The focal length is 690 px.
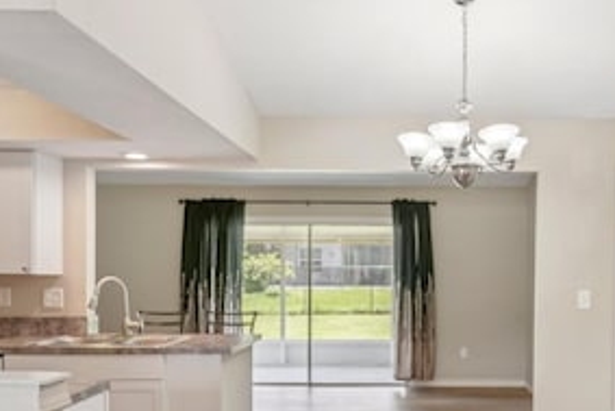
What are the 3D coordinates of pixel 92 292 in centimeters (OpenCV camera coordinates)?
(-144, 62, 503)

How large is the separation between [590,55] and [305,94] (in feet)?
5.89

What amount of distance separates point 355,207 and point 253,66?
411 centimetres

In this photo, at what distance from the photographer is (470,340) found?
7.91 metres

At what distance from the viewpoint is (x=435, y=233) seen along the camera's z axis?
8.07 m

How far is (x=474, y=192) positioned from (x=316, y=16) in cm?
470

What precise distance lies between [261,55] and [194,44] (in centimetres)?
67

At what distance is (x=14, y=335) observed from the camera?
16.6ft

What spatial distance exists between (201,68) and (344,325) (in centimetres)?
525

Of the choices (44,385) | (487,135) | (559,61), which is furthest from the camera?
(559,61)

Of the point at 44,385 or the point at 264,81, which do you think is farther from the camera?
the point at 264,81

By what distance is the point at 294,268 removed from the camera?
8.47 m

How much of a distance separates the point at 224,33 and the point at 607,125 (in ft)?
8.43

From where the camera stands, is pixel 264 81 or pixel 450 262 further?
pixel 450 262

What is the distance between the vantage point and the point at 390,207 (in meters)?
8.18

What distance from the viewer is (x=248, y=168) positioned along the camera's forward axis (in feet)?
16.5

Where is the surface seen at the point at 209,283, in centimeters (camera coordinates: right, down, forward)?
(-109, 93, 826)

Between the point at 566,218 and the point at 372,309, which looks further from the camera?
the point at 372,309

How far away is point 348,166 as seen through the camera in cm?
488

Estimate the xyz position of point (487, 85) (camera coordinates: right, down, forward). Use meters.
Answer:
(1.14, -0.75, 4.31)

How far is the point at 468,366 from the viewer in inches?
310

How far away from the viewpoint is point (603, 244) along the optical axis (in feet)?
14.7

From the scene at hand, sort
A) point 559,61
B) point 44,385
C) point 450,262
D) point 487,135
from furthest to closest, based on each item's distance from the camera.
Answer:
point 450,262, point 559,61, point 487,135, point 44,385
